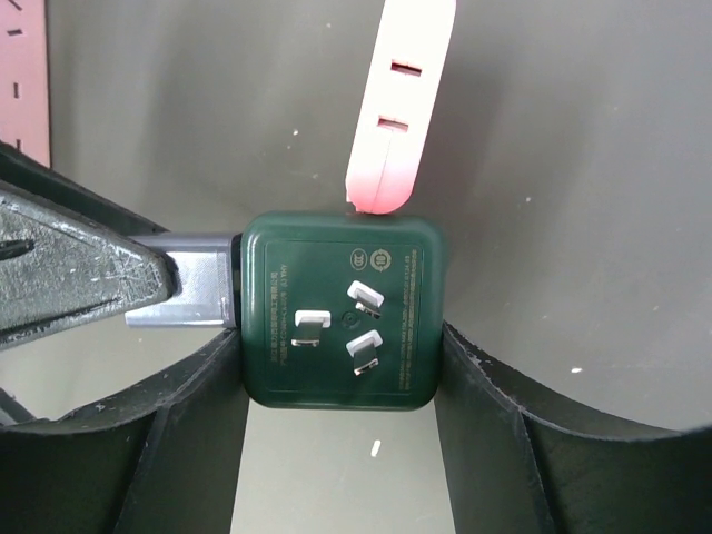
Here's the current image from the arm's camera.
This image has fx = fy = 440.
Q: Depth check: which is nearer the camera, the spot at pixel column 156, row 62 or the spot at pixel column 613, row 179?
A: The spot at pixel column 613, row 179
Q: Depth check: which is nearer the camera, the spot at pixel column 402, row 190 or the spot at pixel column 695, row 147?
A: The spot at pixel column 402, row 190
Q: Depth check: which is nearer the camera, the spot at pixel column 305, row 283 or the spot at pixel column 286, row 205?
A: The spot at pixel column 305, row 283
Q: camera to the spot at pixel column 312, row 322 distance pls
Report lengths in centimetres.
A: Approx. 11.8 cm
